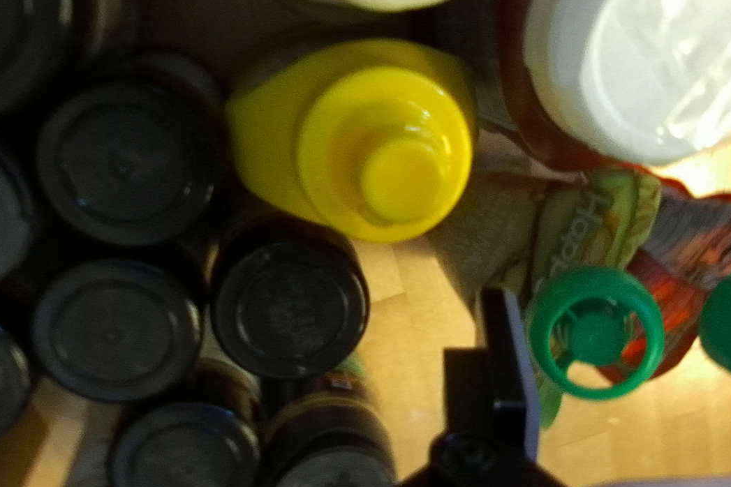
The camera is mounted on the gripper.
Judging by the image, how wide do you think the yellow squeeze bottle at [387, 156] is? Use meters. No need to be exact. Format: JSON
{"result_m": 0.05}
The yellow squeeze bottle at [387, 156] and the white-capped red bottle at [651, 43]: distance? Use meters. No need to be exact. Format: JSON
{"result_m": 0.06}
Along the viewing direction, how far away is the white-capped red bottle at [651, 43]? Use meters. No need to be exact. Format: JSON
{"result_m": 0.16}
